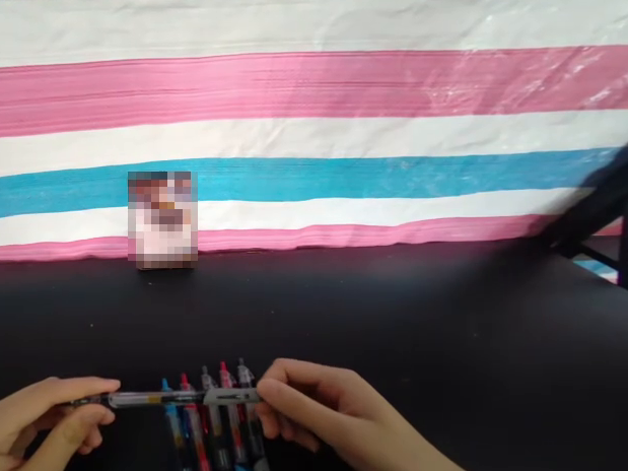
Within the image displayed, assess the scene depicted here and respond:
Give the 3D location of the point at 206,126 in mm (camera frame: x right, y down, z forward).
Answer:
(-100, -148, 303)

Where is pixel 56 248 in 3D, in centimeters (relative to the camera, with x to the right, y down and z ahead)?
(-31.6, 2.9, 32.1)

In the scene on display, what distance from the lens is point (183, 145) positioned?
0.310m

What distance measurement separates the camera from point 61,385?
16.0 centimetres

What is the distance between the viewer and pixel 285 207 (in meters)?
0.427

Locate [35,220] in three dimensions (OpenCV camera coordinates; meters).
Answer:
(-0.325, -0.019, 0.291)

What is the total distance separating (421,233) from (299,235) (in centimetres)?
19.2

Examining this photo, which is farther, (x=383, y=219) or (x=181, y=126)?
(x=383, y=219)

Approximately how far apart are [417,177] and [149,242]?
1.119 ft

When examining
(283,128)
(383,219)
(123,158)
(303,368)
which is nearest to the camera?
(303,368)

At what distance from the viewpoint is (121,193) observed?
0.317 meters

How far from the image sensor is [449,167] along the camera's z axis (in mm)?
464

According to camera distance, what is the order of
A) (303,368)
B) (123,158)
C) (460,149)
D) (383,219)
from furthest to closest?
(383,219)
(460,149)
(123,158)
(303,368)

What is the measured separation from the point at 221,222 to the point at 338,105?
0.682 ft

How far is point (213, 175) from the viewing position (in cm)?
35.6

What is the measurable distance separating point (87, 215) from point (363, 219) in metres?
0.369

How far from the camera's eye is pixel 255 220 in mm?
420

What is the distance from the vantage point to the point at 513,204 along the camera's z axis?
597 mm

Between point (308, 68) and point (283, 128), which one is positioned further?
point (283, 128)

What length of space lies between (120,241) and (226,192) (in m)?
0.167

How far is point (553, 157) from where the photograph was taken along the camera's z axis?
1.739 feet

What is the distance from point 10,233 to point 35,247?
4.0 cm

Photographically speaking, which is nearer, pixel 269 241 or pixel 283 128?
pixel 283 128
